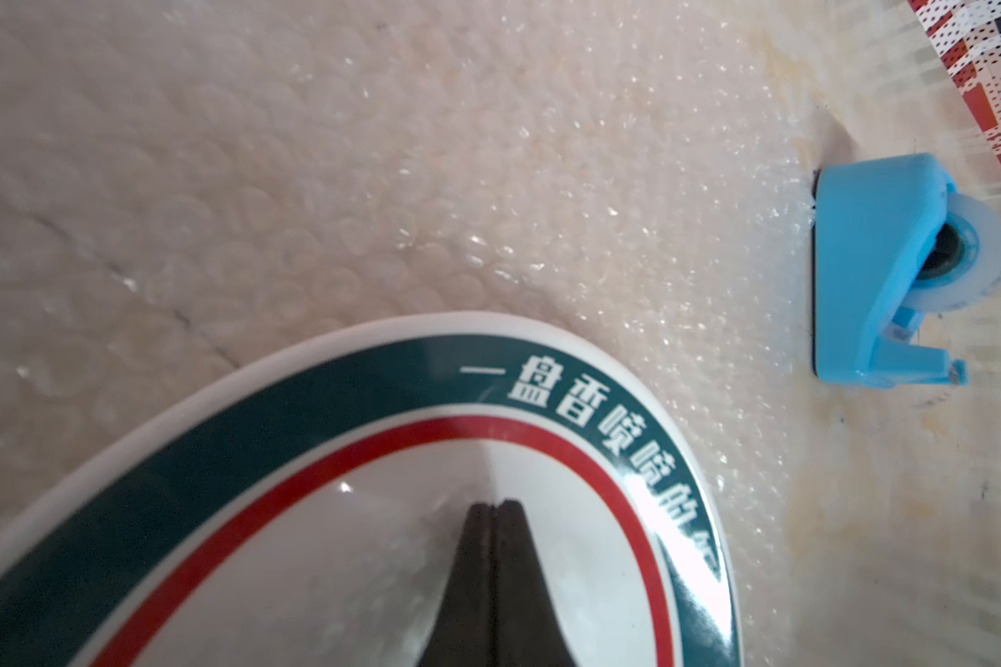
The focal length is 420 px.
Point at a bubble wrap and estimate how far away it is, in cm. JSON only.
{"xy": [337, 139], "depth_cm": 8.7}
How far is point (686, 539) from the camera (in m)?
0.13
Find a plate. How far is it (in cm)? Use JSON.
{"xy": [273, 434], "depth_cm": 7.3}
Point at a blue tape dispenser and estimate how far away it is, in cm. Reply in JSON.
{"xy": [861, 271], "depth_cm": 18.5}
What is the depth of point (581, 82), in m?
0.12
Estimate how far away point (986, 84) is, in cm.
38.4
